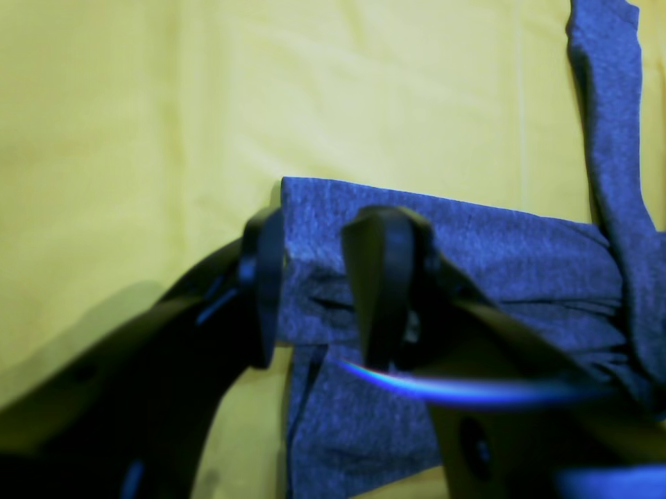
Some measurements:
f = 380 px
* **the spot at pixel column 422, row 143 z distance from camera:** 24.8 cm.
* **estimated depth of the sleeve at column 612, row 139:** 32.5 cm.
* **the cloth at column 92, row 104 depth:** 17.7 cm.
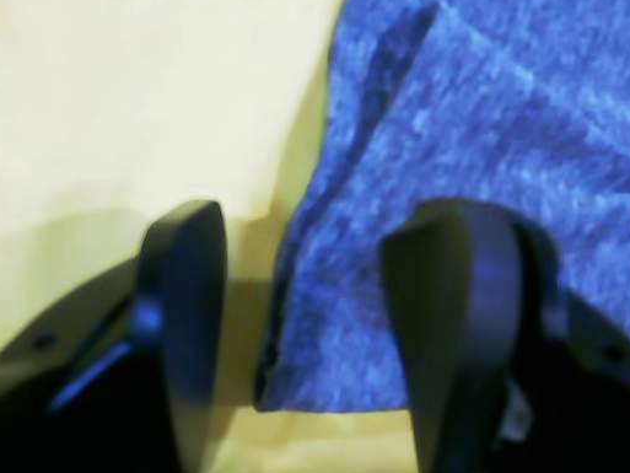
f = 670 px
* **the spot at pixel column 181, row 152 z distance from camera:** 14.2 cm.
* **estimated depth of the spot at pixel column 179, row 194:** 14.3 cm.
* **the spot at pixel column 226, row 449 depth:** 16.0 cm.
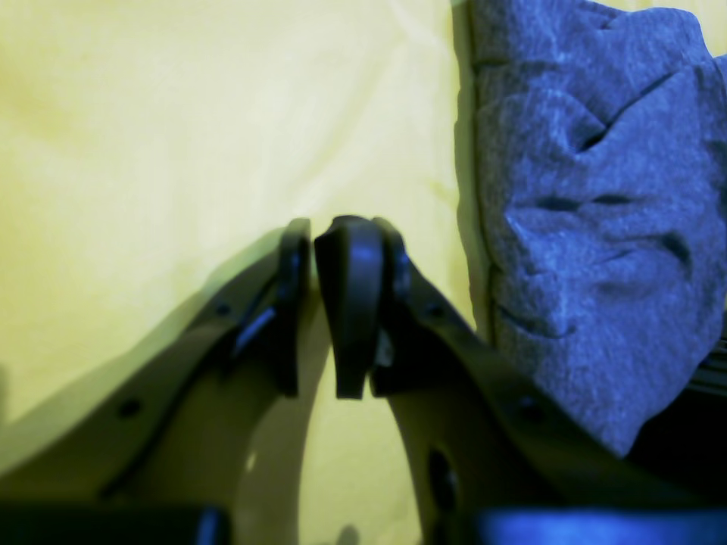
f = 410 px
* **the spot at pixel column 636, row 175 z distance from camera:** 20.2 cm.
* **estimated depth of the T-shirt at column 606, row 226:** 19.3 cm.
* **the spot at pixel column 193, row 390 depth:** 6.6 cm.
